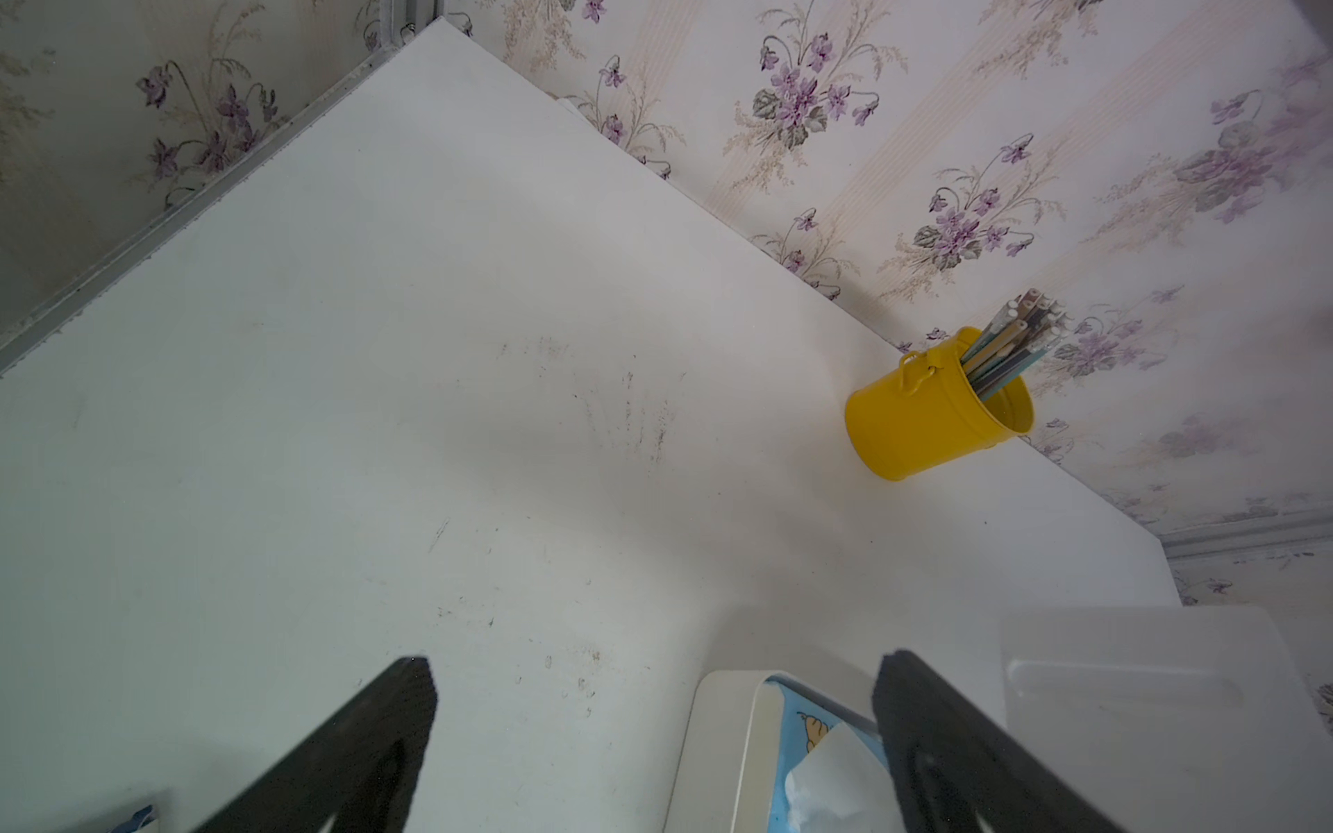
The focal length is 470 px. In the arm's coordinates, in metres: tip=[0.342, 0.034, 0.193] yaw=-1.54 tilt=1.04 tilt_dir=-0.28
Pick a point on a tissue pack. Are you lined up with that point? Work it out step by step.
Tissue pack: pixel (796, 723)
Where the gripper would land if lowered straight down: (491, 678)
Error right in the image ≈ 0.140 m
Error up in the image ≈ -0.019 m
Image right, in the arm's axes = (cos(yaw), sin(yaw)) = (cos(-1.54), sin(-1.54)) = (0.031, -1.000)
Image up, in the arm's axes = (-sin(yaw), cos(yaw)) = (1.000, 0.031)
Move = error right × image right + error up × image up = 0.140 × (0.031, -1.000) + (-0.019) × (1.000, 0.031) = (-0.015, -0.141) m
New position = tip + move = (0.342, 0.034) + (-0.015, -0.141) = (0.327, -0.107) m
Length of the move = √((-0.015)² + (-0.141)²) = 0.142 m
Lined up (within 0.02 m)? 0.142 ≥ 0.02, so no
